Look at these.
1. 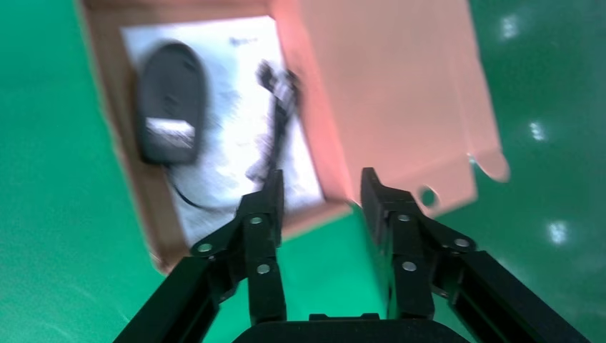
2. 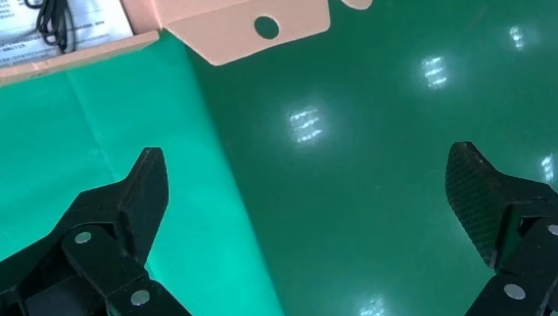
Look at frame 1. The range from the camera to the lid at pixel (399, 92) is 33 cm.
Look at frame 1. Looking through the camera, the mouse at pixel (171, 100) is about 28 cm away.
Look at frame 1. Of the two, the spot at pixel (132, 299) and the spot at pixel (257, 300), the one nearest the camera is the spot at pixel (257, 300).
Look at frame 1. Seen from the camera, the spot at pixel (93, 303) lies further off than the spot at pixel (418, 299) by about 18 cm.
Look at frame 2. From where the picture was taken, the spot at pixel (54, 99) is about 35 cm away.
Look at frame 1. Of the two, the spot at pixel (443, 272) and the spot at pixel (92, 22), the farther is the spot at pixel (92, 22).
